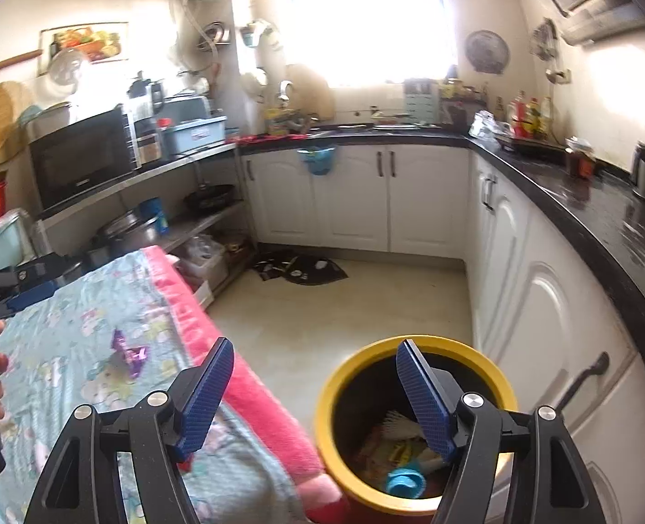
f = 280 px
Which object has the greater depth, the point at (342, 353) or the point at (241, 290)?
The point at (241, 290).
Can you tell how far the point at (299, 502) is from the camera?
~7.7 inches.
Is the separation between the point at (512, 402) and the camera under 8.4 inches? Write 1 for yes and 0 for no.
0
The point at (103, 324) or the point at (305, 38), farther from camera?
The point at (305, 38).
